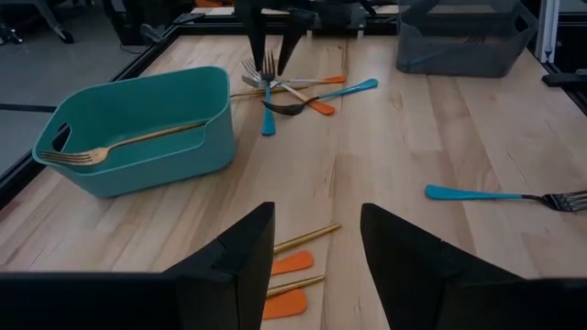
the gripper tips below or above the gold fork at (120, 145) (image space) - below
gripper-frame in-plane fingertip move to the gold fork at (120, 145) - 217 mm to the left, 38 mm down
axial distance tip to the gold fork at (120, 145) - 239 mm
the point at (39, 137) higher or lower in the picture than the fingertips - higher
